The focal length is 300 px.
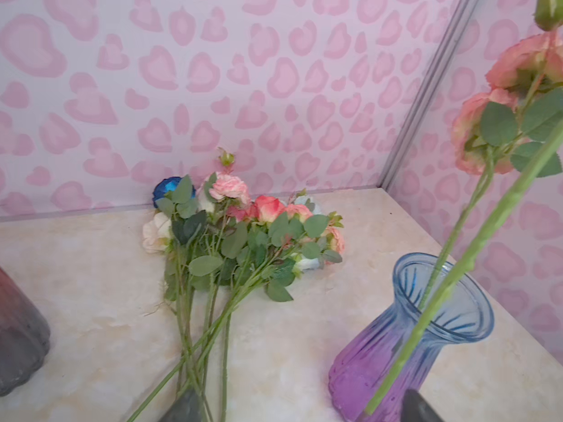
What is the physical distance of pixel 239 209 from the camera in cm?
57.5

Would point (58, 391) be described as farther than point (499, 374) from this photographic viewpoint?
No

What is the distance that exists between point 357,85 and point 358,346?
55.4 centimetres

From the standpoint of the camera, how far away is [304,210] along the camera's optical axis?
544mm

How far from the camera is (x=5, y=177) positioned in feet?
1.70

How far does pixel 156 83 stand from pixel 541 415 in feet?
2.64

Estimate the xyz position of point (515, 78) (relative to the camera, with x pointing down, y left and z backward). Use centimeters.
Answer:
(-11.7, -22.3, -28.6)

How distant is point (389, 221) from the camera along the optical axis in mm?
776

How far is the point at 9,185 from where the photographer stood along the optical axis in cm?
52.6

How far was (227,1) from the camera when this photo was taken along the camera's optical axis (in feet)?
1.70

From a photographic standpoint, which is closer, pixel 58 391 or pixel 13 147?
pixel 58 391

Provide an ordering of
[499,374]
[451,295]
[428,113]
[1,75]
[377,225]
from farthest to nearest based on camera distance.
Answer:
[428,113], [377,225], [499,374], [1,75], [451,295]

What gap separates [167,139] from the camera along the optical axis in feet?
1.96

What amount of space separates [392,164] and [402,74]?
23.9cm

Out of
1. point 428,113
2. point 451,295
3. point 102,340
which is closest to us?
point 451,295

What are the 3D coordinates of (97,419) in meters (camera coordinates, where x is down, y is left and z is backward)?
(0.218, 0.203, -0.335)

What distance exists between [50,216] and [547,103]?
702mm

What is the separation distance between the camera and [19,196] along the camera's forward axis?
1.777ft

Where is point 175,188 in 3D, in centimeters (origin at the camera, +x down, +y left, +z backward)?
(-3.5, 18.4, -54.8)

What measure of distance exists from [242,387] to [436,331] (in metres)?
0.26

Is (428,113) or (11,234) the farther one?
(428,113)

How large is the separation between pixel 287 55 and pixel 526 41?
0.41 metres

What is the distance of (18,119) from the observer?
0.49 metres
